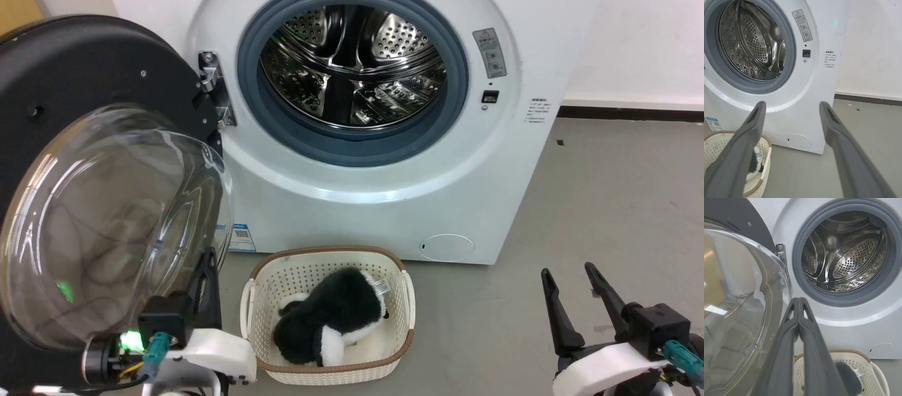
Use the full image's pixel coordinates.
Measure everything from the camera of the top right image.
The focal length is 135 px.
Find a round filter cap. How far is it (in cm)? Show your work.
Location: (798, 141)
Edge pixels: (786, 138), (811, 144)
Span in pixels = √((811 − 786)² + (144 − 138)²) = 26 px
Physical span ≈ 11.4 cm
Distance from the camera = focal length × physical span ÷ span in pixels = 135 × 11.4 ÷ 26 = 59.2 cm
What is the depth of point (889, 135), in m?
0.733
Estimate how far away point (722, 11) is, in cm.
43.1
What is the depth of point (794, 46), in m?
0.400
